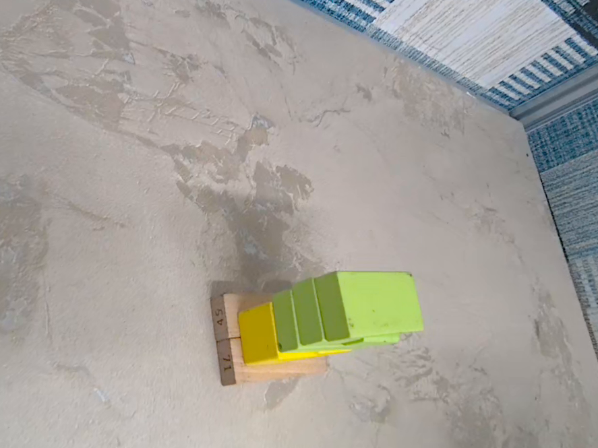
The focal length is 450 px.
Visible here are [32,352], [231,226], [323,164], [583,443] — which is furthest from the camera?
[583,443]

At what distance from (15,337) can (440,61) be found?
24.07 inches

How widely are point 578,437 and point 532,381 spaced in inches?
3.50

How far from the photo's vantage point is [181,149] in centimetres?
29.7

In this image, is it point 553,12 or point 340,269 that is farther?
point 553,12

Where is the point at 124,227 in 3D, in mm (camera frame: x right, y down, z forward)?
(-102, 2, 249)

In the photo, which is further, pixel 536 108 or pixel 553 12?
pixel 536 108

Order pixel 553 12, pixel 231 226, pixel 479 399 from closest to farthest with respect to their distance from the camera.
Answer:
pixel 231 226 → pixel 479 399 → pixel 553 12

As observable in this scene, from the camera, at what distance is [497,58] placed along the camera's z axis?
26.81 inches

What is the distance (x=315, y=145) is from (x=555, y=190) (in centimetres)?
51.7

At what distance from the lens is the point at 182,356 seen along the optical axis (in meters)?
0.25

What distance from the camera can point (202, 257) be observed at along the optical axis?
28.0cm

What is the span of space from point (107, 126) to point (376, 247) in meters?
0.24

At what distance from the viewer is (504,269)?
565mm

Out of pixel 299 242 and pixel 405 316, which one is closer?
pixel 405 316

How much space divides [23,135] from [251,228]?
155mm

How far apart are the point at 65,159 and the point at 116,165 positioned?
3.1 cm

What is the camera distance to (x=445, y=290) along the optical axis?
466 millimetres

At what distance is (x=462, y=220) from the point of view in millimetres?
537

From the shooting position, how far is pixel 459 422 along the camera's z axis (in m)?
0.41

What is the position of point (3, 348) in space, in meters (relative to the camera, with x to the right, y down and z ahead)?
(-0.137, 0.054, 0.184)

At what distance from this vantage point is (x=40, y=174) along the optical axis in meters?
0.22

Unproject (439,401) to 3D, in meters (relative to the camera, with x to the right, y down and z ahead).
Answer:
(0.112, 0.139, 0.401)
